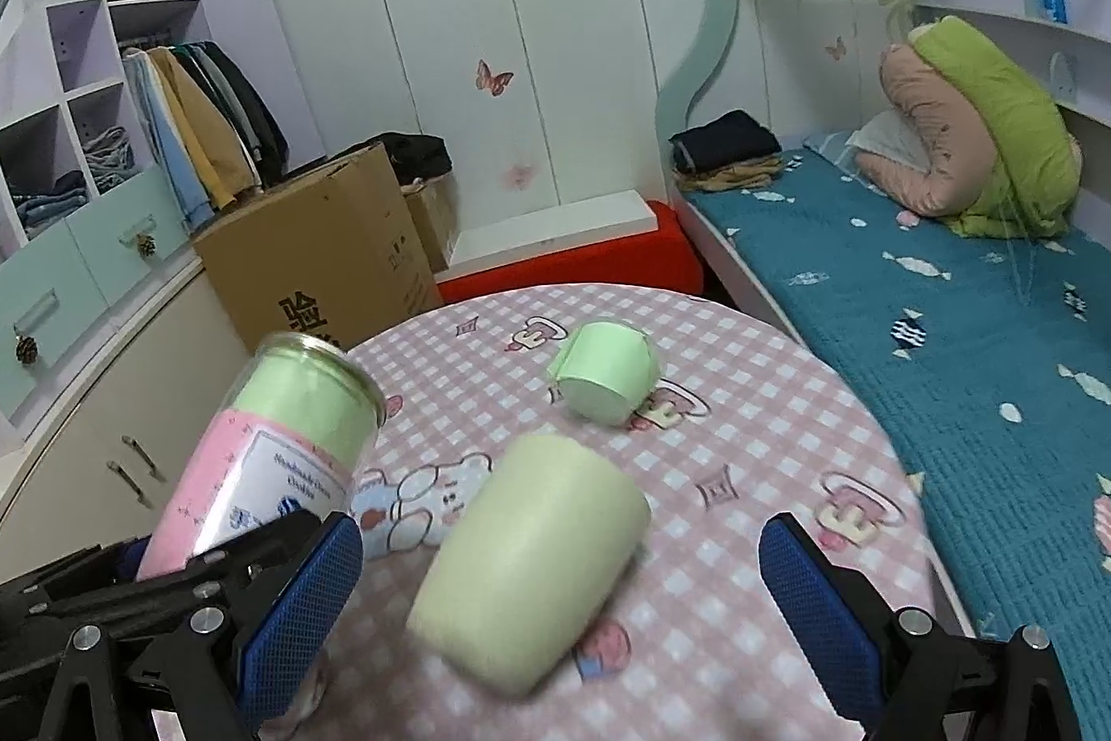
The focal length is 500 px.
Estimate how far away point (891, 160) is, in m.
1.082
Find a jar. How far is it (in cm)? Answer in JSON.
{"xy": [274, 451], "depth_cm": 15.1}
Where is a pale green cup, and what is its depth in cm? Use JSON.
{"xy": [534, 563], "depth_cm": 18.4}
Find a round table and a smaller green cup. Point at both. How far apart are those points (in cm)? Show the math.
Round table: at (720, 740), depth ≈ 16.0 cm
Smaller green cup: at (605, 380), depth ≈ 29.5 cm
Difference in the image plane ≈ 15.6 cm
Depth difference = 29.5 − 16.0 = 13.5 cm
Total distance = √(difference in the image plane² + depth difference²) = √(15.6² + 13.5²) = 20.6 cm
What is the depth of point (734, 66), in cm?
134.0
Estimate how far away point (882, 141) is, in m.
1.098
